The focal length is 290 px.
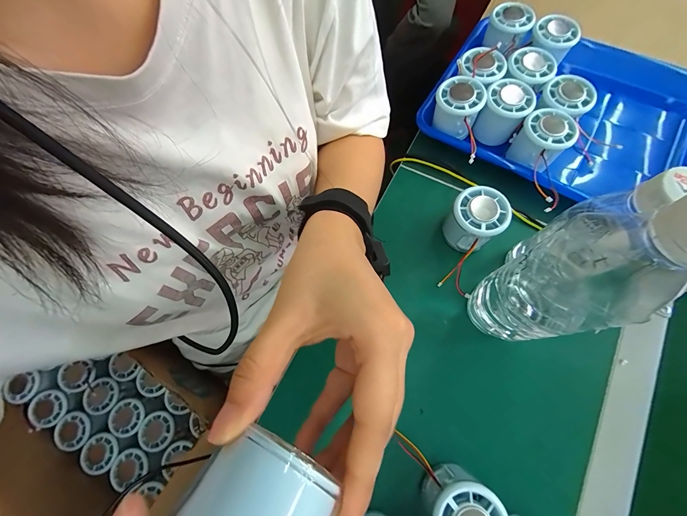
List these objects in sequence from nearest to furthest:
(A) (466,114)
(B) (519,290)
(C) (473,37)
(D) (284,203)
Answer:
(D) (284,203) < (B) (519,290) < (A) (466,114) < (C) (473,37)

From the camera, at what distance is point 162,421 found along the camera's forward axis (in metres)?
0.48

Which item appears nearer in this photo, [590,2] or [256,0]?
[256,0]

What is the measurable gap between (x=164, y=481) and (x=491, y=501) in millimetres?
490

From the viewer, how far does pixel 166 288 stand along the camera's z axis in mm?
220

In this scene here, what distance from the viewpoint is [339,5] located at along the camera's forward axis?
0.21 metres

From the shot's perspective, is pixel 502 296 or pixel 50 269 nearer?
pixel 50 269

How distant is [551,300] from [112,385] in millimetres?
648

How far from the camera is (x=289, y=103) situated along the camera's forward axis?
0.22 meters

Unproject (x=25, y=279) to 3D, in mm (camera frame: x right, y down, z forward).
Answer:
(-158, 11, 147)

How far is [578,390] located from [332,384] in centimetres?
28.1

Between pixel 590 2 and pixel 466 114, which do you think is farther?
pixel 590 2

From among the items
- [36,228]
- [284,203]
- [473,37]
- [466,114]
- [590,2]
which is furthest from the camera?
[590,2]

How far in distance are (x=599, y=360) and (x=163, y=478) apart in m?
0.61

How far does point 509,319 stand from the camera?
294mm

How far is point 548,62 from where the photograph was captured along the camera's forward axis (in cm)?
35.6

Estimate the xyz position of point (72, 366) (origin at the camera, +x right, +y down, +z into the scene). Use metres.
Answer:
(-0.458, 0.183, 0.498)

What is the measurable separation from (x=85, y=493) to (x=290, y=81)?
2.055ft

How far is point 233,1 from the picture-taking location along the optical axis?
0.549ft

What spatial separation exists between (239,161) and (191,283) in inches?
4.11

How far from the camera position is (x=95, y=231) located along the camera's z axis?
0.546 ft

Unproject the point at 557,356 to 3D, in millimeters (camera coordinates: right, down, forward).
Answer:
(228, 105, 314)

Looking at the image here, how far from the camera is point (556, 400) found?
31.2 centimetres
